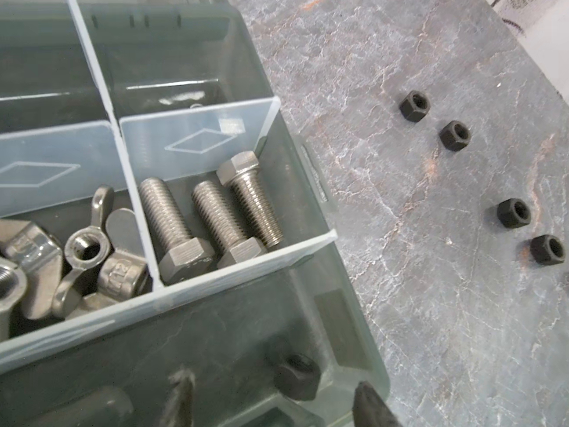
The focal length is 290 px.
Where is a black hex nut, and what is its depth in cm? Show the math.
Pixel: (513, 211)
Edge pixels: (497, 217), (529, 209)
Span in the image = √((529 − 497)² + (217 − 209)²) = 33 px
Real span ≈ 2.7 cm
Distance from the camera = focal length × real span ÷ span in the image = 290 × 2.7 ÷ 33 = 23.7 cm
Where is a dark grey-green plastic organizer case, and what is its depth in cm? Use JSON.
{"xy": [36, 413], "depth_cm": 12.0}
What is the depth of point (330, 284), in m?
0.139
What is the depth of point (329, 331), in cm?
14.8
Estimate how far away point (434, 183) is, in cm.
23.2
